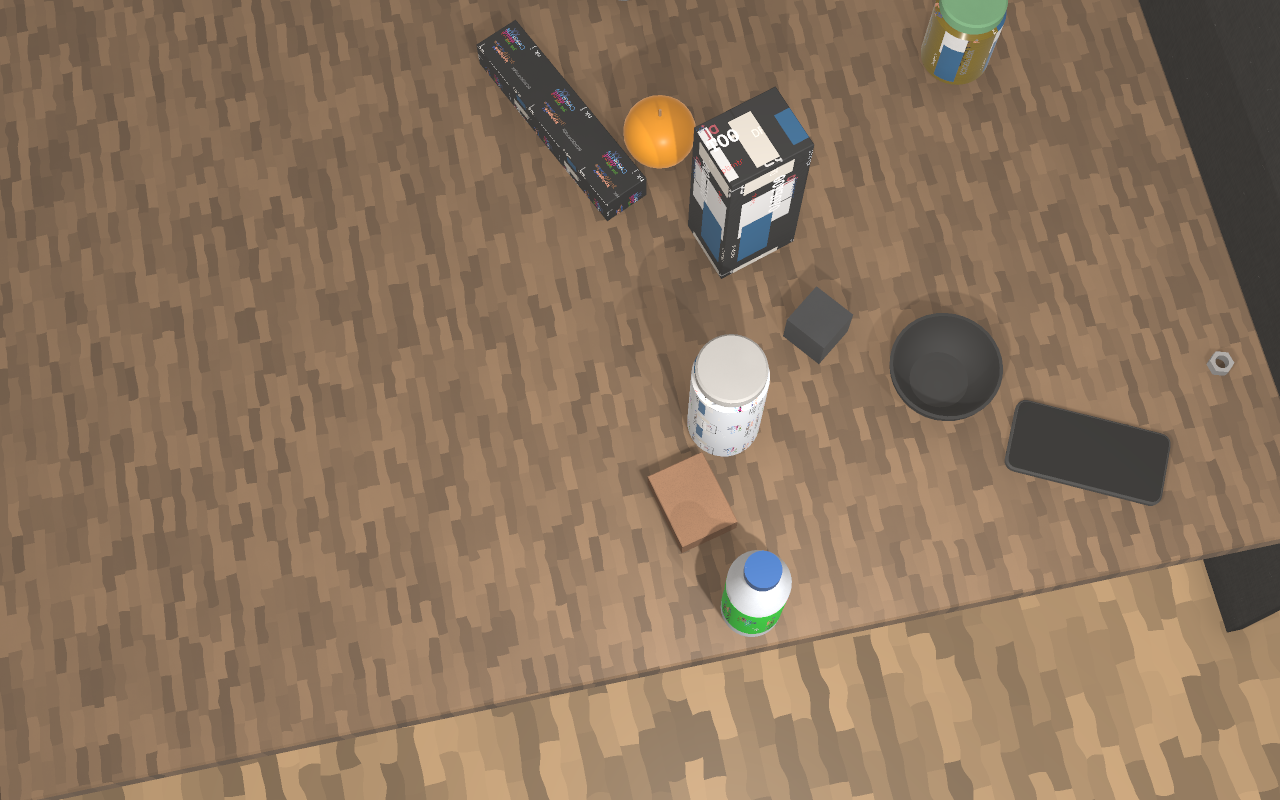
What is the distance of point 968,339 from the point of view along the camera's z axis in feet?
4.741

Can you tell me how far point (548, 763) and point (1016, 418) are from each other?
2.640 feet

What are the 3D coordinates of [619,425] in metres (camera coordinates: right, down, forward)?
(-0.019, 0.023, 1.443)

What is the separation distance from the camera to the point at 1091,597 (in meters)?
2.009

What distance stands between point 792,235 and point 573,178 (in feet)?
0.711

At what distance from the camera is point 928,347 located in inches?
57.38

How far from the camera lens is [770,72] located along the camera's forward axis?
1558mm

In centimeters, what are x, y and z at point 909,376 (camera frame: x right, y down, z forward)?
(24.6, -2.1, 145.2)

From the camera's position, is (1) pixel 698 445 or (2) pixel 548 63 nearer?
(1) pixel 698 445

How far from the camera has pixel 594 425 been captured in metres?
1.443

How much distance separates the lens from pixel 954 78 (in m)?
1.535

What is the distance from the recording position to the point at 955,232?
150.3 centimetres

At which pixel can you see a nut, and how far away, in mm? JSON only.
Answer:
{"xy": [1222, 357], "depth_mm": 1456}

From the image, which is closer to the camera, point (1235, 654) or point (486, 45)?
point (486, 45)

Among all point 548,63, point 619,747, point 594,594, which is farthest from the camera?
point 619,747

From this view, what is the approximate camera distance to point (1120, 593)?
201.0cm

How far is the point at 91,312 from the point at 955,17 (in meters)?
0.844

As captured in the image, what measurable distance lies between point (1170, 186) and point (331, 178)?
803 millimetres
